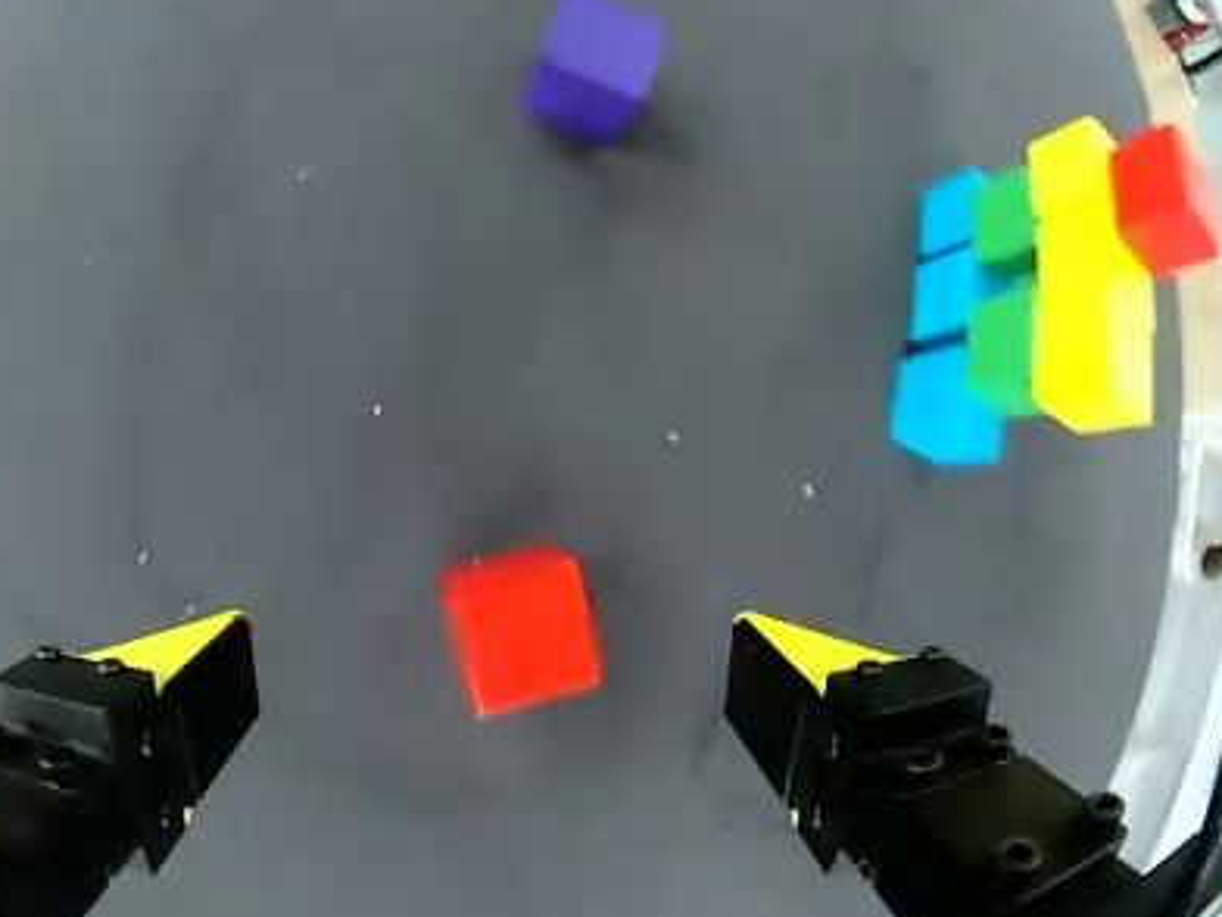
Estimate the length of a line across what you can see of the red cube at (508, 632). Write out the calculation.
Physical size ≈ 3.1 cm
Edge pixels: (453, 644), (594, 616)
Size in the image = √((594 − 453)² + (644 − 616)²) = 144 px
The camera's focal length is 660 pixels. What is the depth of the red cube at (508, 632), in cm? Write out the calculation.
Distance from the camera = focal length × physical size / size in the image = 660 × 3.1 / 144 = 14.2 cm
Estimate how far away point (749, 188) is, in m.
0.197
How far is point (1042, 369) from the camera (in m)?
0.143
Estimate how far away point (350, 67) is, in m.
0.178
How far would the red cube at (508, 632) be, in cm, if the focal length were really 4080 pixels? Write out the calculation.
Distance from the camera = focal length × physical size / size in the image = 4080 × 3.1 / 144 = 87.8 cm
